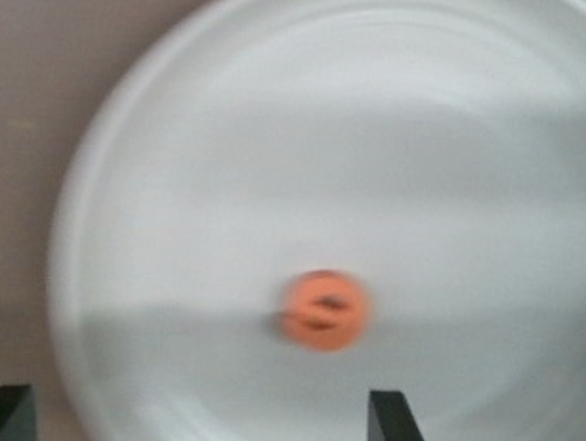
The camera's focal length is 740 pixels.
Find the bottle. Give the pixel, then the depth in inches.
I don't see any bottle in this image.
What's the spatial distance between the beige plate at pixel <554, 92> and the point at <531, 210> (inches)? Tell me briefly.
I get 1.5 inches.
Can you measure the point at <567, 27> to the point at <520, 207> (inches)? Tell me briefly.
2.3 inches or so.
